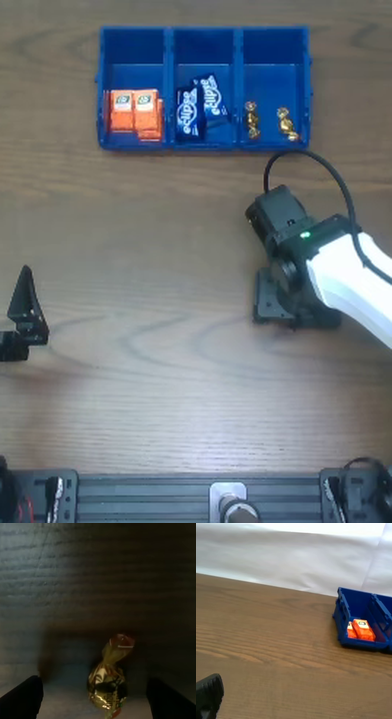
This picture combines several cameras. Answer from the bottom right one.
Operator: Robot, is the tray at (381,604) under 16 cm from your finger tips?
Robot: no
